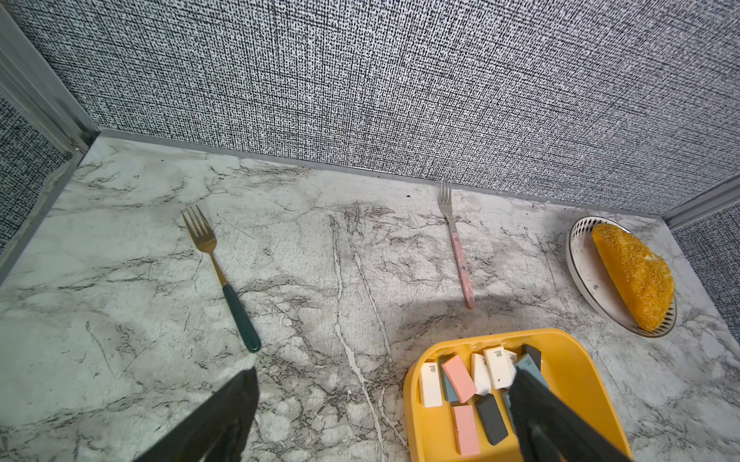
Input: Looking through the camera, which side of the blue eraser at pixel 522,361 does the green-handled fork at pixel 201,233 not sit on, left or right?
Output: Right
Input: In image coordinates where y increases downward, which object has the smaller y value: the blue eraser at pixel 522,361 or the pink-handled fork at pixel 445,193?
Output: The pink-handled fork
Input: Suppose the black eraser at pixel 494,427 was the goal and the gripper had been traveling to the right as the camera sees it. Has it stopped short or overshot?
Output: Stopped short
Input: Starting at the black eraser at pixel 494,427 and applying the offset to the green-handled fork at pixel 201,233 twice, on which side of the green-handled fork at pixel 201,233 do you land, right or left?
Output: Left
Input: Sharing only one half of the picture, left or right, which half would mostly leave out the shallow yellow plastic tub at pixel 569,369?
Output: Left
